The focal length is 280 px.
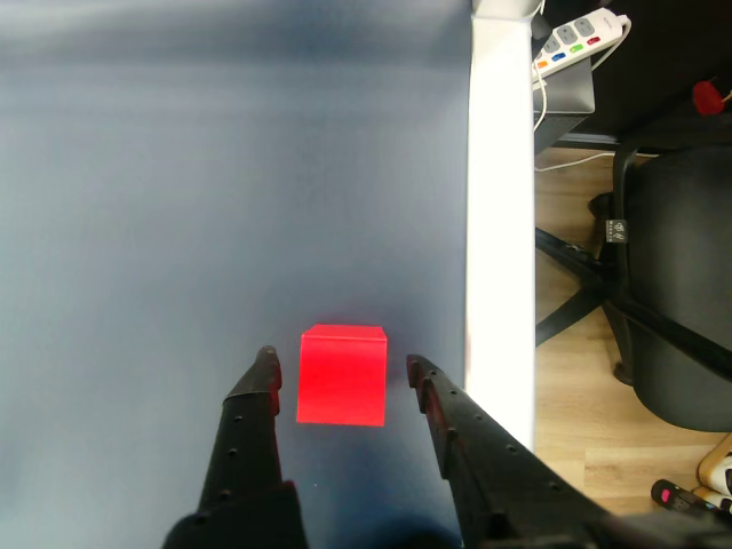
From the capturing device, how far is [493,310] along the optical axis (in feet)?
0.570

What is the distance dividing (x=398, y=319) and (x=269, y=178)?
0.119 metres

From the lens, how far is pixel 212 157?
177 mm

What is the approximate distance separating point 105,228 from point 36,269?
0.171ft

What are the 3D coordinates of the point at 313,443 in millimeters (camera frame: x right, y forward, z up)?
(-26, 170, -102)

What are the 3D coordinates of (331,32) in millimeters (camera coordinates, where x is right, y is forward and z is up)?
(-17, 180, 155)

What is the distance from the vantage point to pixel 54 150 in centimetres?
17.7

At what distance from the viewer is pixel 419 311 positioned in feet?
0.568

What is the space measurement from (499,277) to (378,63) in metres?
0.156

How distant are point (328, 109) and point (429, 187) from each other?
81mm

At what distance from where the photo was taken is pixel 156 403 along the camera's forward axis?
0.561 ft

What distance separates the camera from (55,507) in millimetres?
168

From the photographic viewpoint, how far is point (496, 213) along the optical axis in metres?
0.176

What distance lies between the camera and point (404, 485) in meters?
0.168

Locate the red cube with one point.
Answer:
(341, 375)
